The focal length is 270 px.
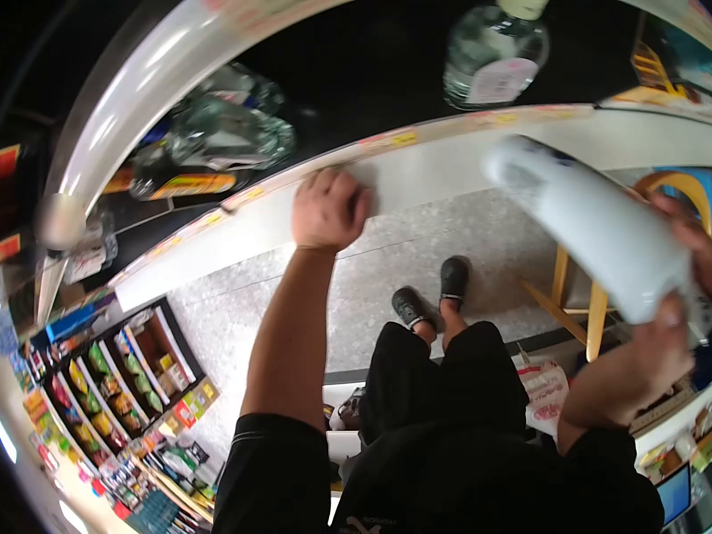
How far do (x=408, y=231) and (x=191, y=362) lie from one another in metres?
1.742

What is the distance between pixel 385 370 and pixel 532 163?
0.573m

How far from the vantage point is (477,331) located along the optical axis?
2.658 ft

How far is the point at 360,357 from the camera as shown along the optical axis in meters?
1.410

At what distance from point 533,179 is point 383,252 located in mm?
1043

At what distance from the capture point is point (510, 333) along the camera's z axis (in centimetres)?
115.2

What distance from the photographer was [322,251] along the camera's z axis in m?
0.344

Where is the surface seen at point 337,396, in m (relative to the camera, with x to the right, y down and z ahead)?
(-0.115, 0.689, 1.343)

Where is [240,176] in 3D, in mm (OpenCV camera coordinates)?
(-174, -134, 366)

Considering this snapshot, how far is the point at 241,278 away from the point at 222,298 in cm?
22.5

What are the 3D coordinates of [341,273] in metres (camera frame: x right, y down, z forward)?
(-0.069, 0.031, 1.279)

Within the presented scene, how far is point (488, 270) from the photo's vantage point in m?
1.112

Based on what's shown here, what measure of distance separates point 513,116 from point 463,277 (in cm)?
90.9

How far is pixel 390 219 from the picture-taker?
1.160 meters

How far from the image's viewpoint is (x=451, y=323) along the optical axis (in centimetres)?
100.5

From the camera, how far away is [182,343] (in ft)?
5.420

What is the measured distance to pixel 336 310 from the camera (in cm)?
133.8
